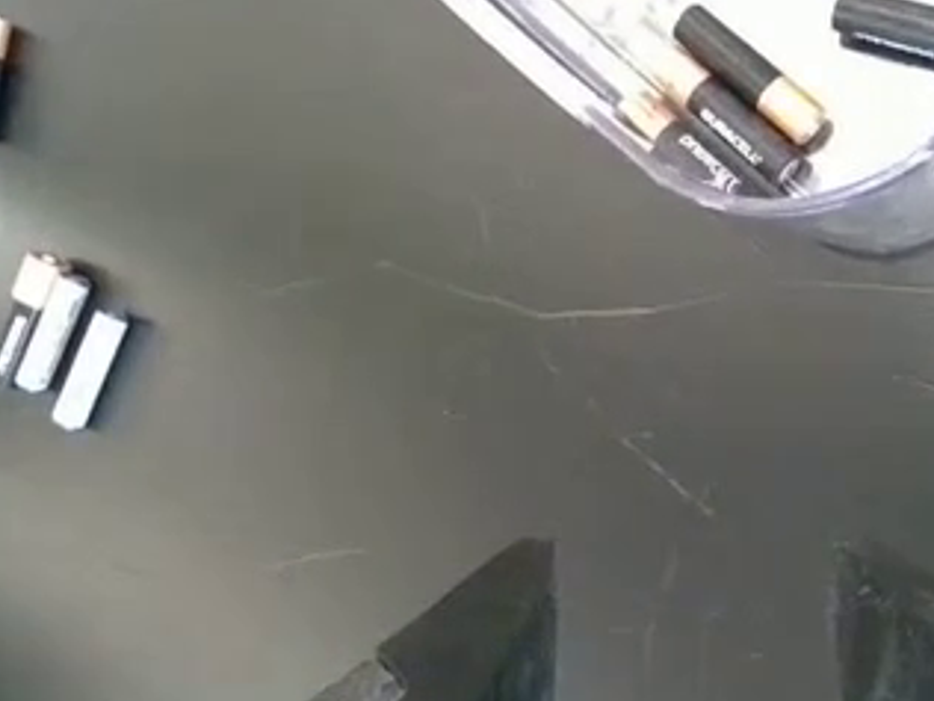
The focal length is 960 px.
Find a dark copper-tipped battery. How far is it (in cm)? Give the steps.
Location: (713, 42)
Edge pixels: (680, 14), (826, 139)
Apparent span = √((826 - 680)² + (139 - 14)²) = 192 px
Physical span ≈ 4.7 cm
Distance from the camera = focal length × physical span / apparent span = 960 × 4.7 / 192 = 23.5 cm
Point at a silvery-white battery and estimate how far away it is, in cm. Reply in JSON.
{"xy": [90, 371], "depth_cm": 32.0}
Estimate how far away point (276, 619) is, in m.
0.297
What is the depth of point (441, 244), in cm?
27.4
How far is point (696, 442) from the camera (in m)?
0.245
